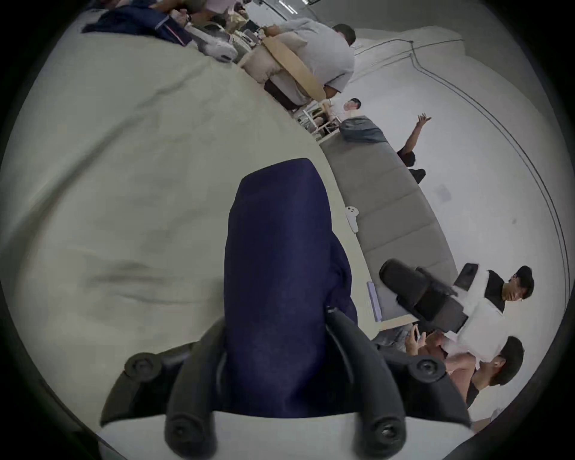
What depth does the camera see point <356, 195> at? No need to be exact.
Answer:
about 81 centimeters
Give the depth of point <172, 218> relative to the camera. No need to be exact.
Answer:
about 14 centimeters
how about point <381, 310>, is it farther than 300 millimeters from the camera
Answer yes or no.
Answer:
yes
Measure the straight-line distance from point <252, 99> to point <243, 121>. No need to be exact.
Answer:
about 22 centimeters
